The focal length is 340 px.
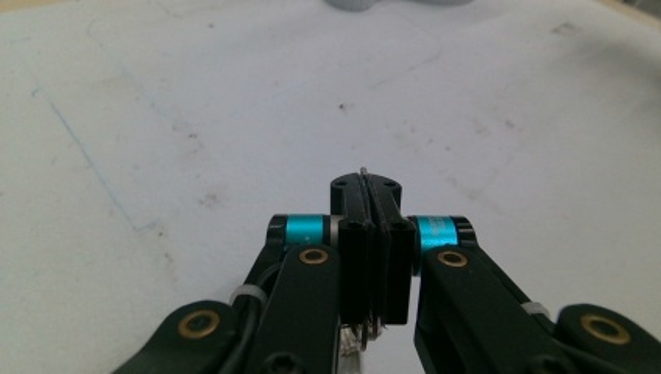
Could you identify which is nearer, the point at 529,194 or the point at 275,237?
the point at 275,237

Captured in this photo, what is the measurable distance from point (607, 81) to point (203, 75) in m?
0.409

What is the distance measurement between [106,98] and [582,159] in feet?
1.220

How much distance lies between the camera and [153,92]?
25.1 centimetres

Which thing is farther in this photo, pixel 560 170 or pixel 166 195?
pixel 560 170

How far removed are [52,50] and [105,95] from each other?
72 mm

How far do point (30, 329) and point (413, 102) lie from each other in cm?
28.3

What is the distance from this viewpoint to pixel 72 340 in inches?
5.92

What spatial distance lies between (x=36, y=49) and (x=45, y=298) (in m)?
0.211

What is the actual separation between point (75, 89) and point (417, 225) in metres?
0.269

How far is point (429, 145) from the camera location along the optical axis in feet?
0.852

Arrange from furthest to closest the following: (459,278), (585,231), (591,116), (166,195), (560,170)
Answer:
1. (591,116)
2. (560,170)
3. (585,231)
4. (166,195)
5. (459,278)

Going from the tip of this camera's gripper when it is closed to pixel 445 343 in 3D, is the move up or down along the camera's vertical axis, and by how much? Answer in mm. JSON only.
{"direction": "down", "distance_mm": 25}

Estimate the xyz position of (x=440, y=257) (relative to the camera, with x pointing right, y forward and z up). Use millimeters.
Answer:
(24, 72, -15)

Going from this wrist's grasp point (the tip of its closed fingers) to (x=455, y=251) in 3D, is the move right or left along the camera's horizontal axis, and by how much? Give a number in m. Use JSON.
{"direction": "right", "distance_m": 0.018}

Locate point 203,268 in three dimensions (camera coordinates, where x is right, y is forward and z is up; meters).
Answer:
(-0.067, 0.178, -0.043)

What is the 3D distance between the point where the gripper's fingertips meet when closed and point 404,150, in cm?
15.0

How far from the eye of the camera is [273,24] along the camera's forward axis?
33.2cm

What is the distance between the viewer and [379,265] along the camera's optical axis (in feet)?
0.278

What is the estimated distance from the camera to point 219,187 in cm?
21.0

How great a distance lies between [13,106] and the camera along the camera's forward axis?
0.224 meters

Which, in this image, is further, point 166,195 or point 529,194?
point 529,194

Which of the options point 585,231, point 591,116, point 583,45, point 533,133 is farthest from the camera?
point 583,45

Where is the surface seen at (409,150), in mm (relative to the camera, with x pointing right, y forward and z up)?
(59, 253, 27)

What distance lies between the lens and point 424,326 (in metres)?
0.076

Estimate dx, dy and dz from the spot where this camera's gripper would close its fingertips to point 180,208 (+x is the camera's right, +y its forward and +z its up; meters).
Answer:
(-0.098, 0.084, -0.005)

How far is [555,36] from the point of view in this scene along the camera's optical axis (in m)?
0.408
